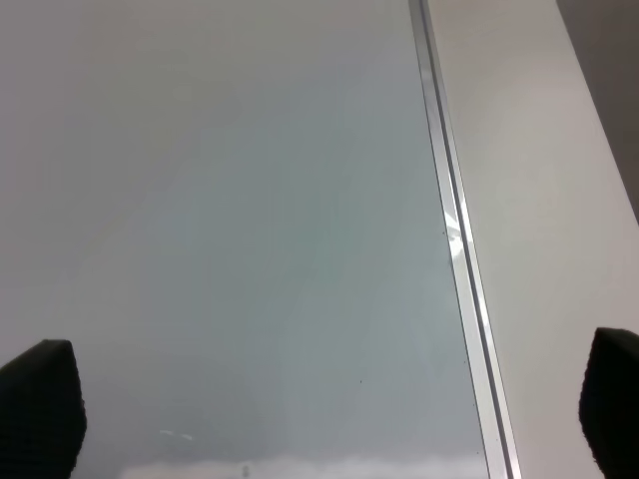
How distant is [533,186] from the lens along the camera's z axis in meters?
0.452

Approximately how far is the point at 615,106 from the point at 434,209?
44.9 cm

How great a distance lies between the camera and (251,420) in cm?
34.0

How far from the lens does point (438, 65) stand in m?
0.519

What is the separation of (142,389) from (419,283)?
183 millimetres

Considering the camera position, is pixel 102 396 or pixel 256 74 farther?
pixel 256 74

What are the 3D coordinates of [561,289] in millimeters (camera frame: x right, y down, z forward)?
(162, 31, 403)

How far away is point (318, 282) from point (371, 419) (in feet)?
0.304

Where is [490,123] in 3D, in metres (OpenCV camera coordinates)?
(0.140, -0.097, 0.489)

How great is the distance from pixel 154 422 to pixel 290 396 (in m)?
0.076

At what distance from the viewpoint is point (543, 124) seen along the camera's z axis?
490 millimetres

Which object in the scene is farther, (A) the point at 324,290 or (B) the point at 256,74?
(B) the point at 256,74

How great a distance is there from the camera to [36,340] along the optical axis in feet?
1.176

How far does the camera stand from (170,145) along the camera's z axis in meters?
0.455

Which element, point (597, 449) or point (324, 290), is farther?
point (324, 290)

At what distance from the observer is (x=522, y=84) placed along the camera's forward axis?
1.698 ft

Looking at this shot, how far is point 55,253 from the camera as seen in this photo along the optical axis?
39.5 centimetres

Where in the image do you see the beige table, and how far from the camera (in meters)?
(540,180), 0.456 meters
